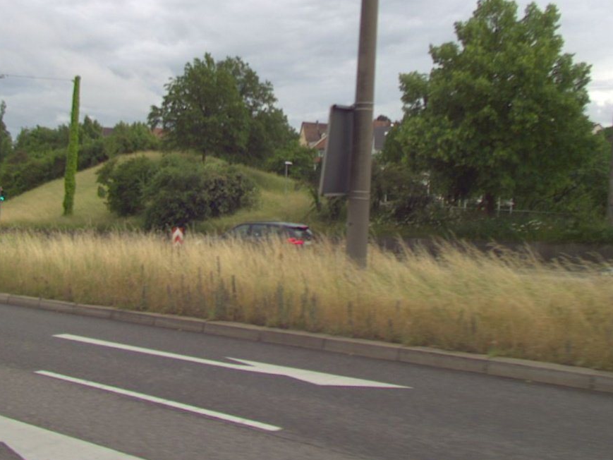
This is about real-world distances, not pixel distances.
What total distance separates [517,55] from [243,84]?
39801 millimetres

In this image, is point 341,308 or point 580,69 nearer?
point 341,308

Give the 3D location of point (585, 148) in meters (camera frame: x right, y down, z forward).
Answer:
(11.12, -3.24, 30.27)

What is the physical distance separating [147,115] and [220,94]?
262 inches

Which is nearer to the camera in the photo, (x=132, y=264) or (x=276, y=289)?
(x=276, y=289)

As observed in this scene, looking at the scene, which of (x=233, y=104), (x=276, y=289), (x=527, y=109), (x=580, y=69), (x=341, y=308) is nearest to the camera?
(x=341, y=308)

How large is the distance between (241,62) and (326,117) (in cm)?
5505

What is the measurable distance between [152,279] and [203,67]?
52604mm

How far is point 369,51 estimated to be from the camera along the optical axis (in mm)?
12759

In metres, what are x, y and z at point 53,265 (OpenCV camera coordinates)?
(-5.19, 0.72, 13.91)

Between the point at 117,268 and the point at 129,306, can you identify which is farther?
the point at 117,268

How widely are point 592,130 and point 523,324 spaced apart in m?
24.5

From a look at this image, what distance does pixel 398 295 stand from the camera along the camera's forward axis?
988 centimetres

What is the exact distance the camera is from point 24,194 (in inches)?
2856

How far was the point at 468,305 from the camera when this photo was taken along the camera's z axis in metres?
9.20

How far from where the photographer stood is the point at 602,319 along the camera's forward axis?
8.52 meters

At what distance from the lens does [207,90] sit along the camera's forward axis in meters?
60.5

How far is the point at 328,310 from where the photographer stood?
9.66 m

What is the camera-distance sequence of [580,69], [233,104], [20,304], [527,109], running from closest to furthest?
[20,304] → [527,109] → [580,69] → [233,104]

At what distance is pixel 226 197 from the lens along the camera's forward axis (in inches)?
1654

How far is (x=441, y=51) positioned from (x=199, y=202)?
16322 millimetres

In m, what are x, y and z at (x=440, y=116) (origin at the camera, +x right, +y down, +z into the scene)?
(5.57, -4.70, 30.85)

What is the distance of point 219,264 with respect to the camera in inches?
467
